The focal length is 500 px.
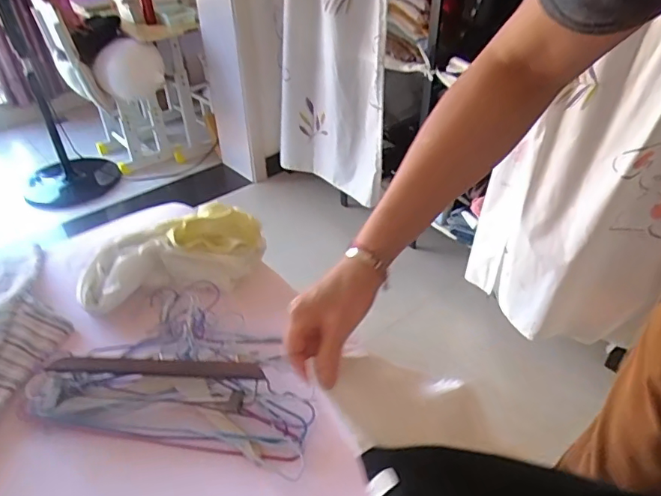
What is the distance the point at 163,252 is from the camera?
87.6 cm

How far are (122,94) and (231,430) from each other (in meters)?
1.634

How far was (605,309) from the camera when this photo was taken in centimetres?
120.8

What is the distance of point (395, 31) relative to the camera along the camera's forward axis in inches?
56.90

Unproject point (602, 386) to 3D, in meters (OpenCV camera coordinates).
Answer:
(0.712, 0.361, 1.318)

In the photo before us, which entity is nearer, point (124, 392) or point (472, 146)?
point (472, 146)

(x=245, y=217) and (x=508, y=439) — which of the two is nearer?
(x=245, y=217)

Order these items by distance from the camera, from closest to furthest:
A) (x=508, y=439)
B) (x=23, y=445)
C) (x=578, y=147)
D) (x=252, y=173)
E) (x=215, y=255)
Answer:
(x=23, y=445) < (x=215, y=255) < (x=578, y=147) < (x=508, y=439) < (x=252, y=173)

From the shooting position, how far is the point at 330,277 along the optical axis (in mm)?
451

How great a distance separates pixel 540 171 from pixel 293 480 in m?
0.835

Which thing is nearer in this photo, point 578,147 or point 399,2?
point 578,147

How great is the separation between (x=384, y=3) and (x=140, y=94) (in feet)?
3.454

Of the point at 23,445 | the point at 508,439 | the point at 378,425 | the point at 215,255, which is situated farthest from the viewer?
the point at 508,439

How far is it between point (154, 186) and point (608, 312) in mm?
1649

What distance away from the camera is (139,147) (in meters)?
2.173

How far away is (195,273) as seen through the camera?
2.890ft

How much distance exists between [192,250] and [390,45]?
911mm

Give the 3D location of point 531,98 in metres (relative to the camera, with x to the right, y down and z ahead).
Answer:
(0.169, -0.126, 0.423)

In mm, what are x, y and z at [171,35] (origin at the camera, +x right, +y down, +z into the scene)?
(-567, -756, 1794)

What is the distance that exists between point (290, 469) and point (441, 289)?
3.213 feet

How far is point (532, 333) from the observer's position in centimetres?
127.1

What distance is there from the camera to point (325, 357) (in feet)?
1.468

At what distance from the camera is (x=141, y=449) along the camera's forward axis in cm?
69.0
